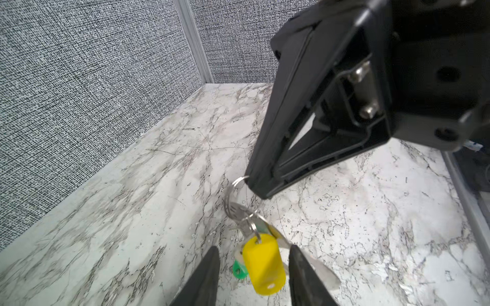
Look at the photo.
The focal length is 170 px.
**Question:** State the lateral offset of the yellow key tag with respect to the gripper tips.
**Answer:** right: 0.7 cm

**Question:** How far is the yellow key tag displaced vertically from the end effector's aim, in the end effector frame?
**Answer:** down: 0.2 cm

**Question:** How far away does the yellow key tag sit from the point where this was shot?
**Answer:** approx. 9.5 cm

